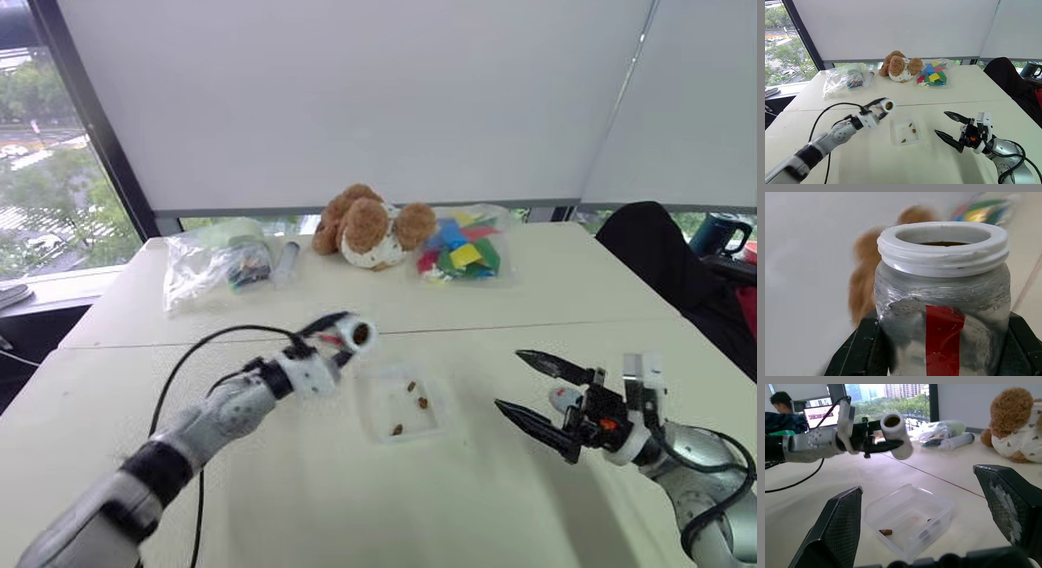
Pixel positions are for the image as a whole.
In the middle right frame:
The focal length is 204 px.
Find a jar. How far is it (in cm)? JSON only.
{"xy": [943, 326], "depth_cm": 6.0}
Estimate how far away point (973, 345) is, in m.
0.064
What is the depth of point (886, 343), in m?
0.075
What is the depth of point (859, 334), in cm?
7.1
